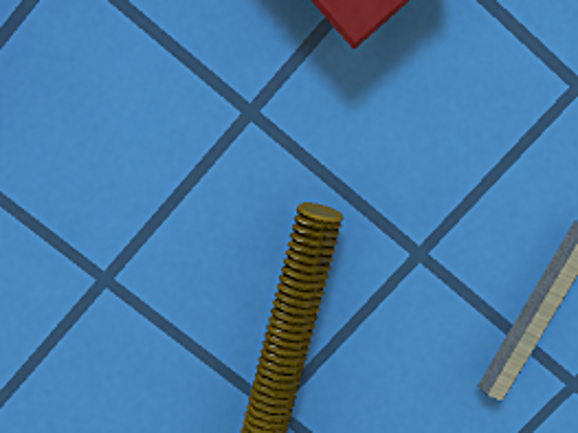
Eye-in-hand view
Now find how far the bolt at 280,370 is from point 172,223. Round it.
=> About 0.04 m.
Tell me how far into the scene the bolt at 280,370 sits, measured from the camera. Round it.
=> That's 0.22 m.
Is the separation between point 539,126 and the camera under 0.088 m?
=> No.
distance camera point 431,194
Round it.
=> Its depth is about 0.22 m.
What's the distance to point 436,203 from the camera position? Round it.
=> I'd estimate 0.22 m.
Estimate depth: point 548,295. Round it.
=> Approximately 0.22 m.
How far back from the lens is point 172,223? Round it.
=> Looks like 0.22 m.
